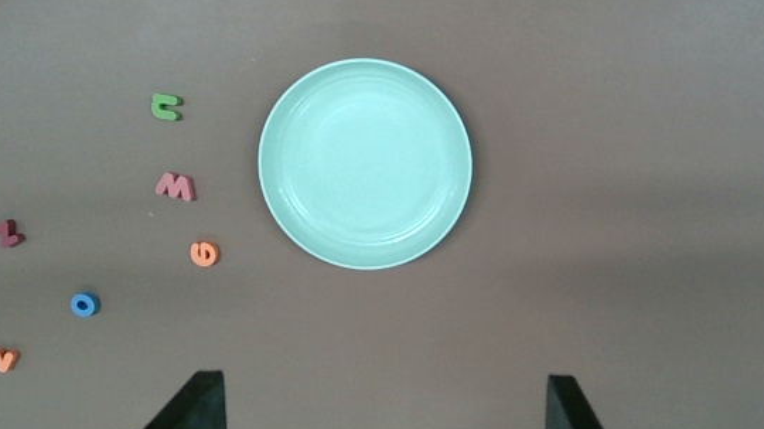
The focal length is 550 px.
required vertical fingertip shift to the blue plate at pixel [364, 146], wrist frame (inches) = 2 up
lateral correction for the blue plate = left
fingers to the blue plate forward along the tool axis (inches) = 14
